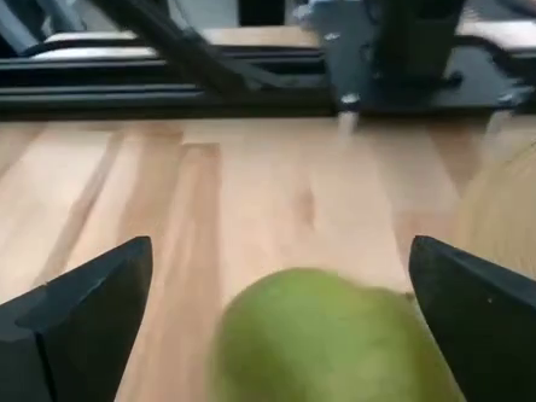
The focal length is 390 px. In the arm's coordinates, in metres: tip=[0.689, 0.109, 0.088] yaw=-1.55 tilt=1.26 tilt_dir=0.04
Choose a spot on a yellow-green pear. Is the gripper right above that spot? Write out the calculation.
Yellow-green pear: pixel (320, 337)
Spot straight below the gripper: (282, 277)
Gap right in the image ≈ 0.009 m
Gap up in the image ≈ -0.020 m
Image right, in the arm's axes = (cos(yaw), sin(yaw)) = (cos(-1.55), sin(-1.55)) = (0.021, -1.000)
Image up, in the arm's axes = (-sin(yaw), cos(yaw)) = (1.000, 0.021)
Move = gap right * image right + gap up * image up = 0.009 * (0.021, -1.000) + (-0.020) * (1.000, 0.021) = (-0.020, -0.009) m
Goal = tip + move = (0.689, 0.109) + (-0.020, -0.009) = (0.669, 0.100) m
Distance to move = sqrt((-0.020)^2 + (-0.009)^2) = 0.022 m
Lined up (within 0.02 m)? 0.022 >= 0.02, so no
